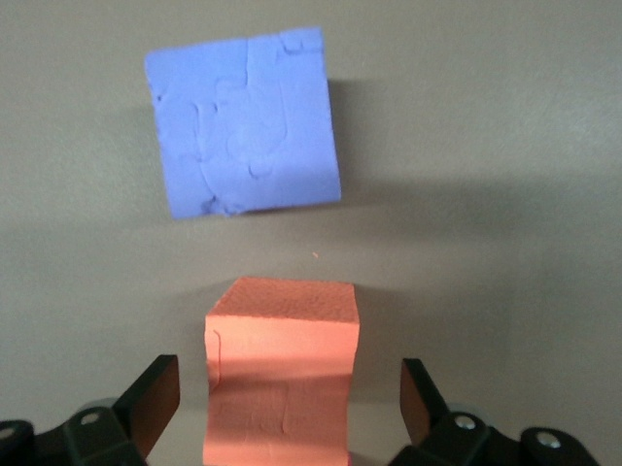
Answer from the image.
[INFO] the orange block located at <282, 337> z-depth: 14.1 cm
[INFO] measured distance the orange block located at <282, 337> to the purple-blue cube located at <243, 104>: 8.5 cm
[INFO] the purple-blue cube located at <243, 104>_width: 6.0 cm
